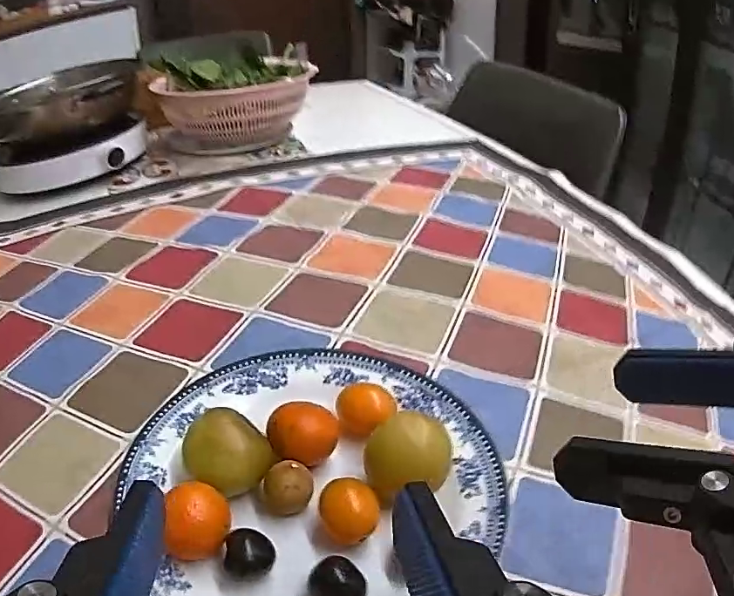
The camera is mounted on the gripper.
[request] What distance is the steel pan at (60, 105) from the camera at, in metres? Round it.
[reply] 0.59 metres
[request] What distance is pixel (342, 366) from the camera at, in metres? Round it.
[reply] 0.36 metres
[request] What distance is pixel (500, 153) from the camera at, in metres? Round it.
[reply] 0.78 metres
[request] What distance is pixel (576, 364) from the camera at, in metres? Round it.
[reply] 0.39 metres
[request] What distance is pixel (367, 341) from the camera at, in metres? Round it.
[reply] 0.40 metres
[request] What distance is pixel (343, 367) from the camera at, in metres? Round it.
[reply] 0.36 metres
